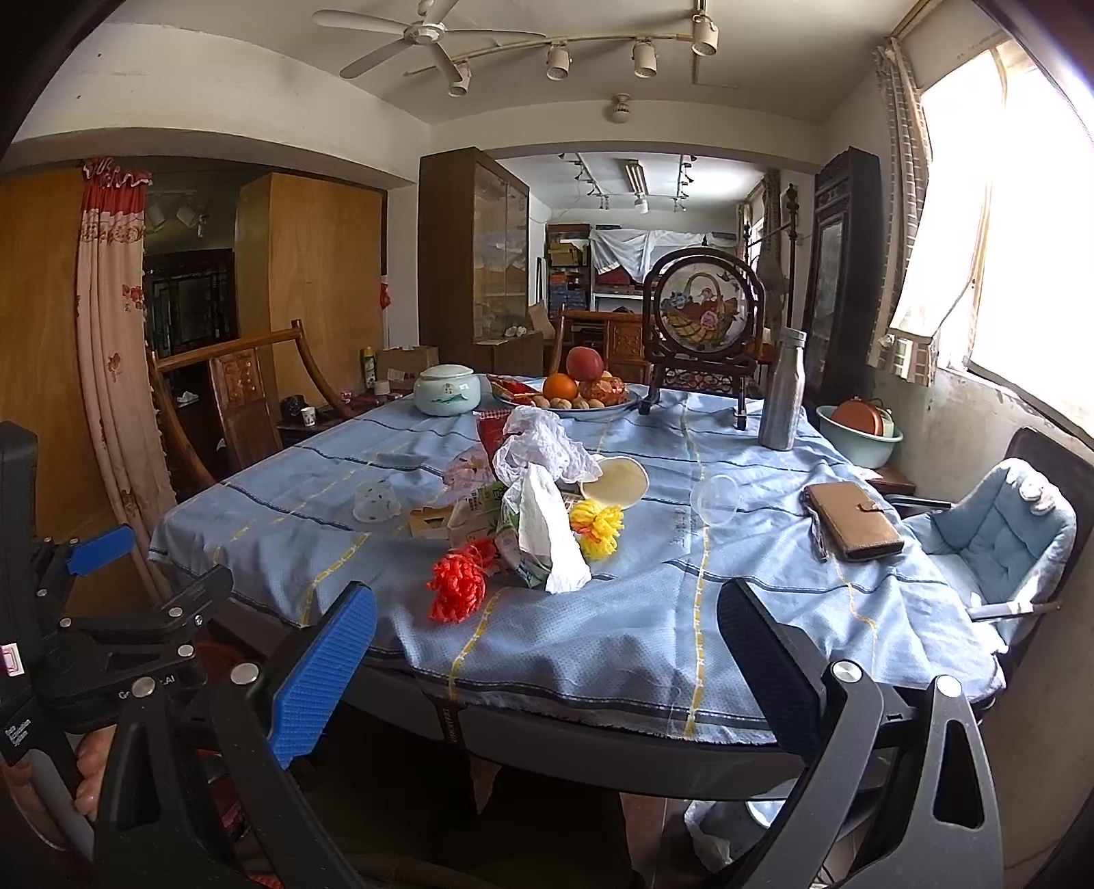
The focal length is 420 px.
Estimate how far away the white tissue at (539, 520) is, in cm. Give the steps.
Physical size ≈ 9.4 cm
Edges: (522, 474), (567, 591)
Size in the image = √((567 − 522)² + (591 − 474)²) = 125 px
Distance from the camera = focal length × physical size / size in the image = 420 × 9.4 / 125 = 31.6 cm
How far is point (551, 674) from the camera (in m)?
0.24
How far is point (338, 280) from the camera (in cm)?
217.8
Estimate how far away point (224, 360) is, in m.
0.83
